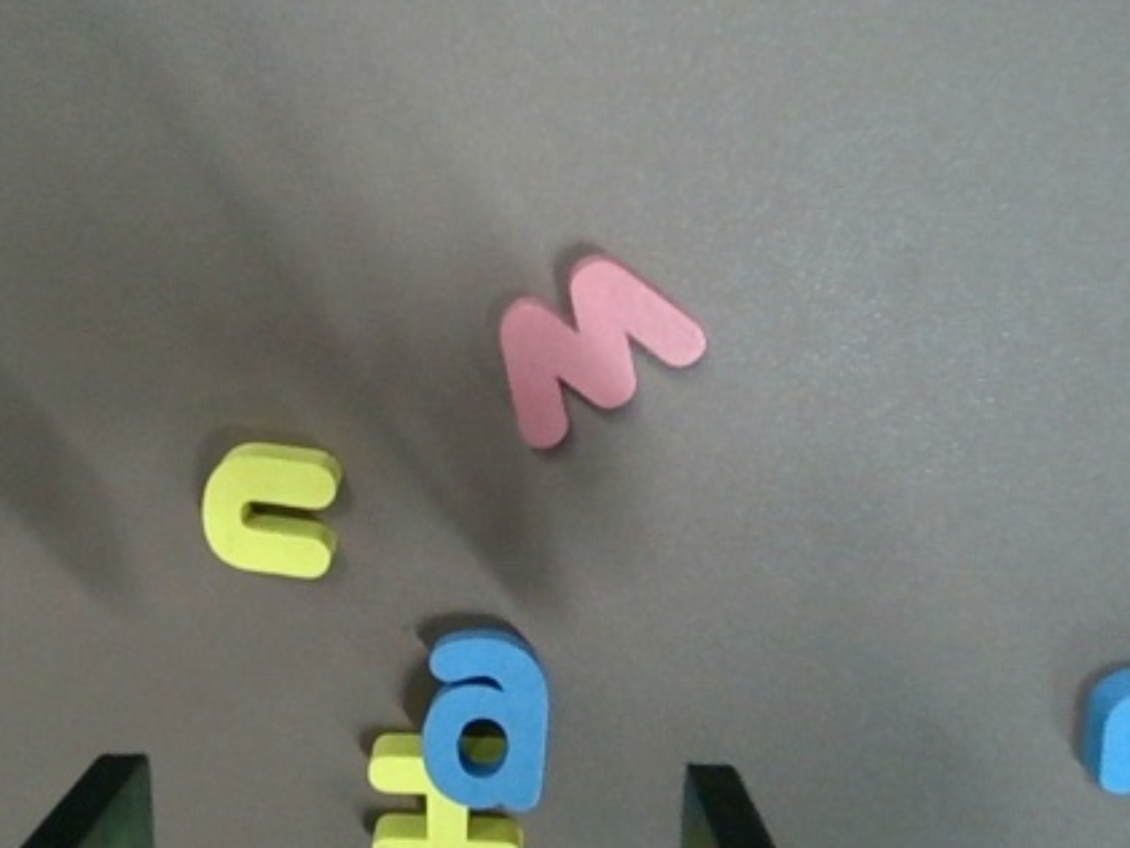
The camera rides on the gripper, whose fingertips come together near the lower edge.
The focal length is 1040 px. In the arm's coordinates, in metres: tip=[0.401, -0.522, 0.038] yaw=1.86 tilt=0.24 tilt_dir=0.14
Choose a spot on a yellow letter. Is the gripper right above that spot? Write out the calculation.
Yellow letter: at (436, 838)
Spot straight below the gripper: (435, 699)
Error right in the image ~ -0.001 m
Error up in the image ~ -0.035 m
Image right, in the arm's axes = (cos(yaw), sin(yaw)) = (cos(1.86), sin(1.86)) = (-0.285, 0.958)
Image up, in the arm's axes = (-sin(yaw), cos(yaw)) = (-0.958, -0.285)
Move = error right * image right + error up * image up = -0.001 * (-0.285, 0.958) + (-0.035) * (-0.958, -0.285) = (0.034, 0.009) m
New position = tip + move = (0.401, -0.522) + (0.034, 0.009) = (0.435, -0.513) m
Length of the move = sqrt(0.034**2 + 0.009**2) = 0.035 m
Lined up (within 0.02 m)? 0.035 >= 0.02, so no
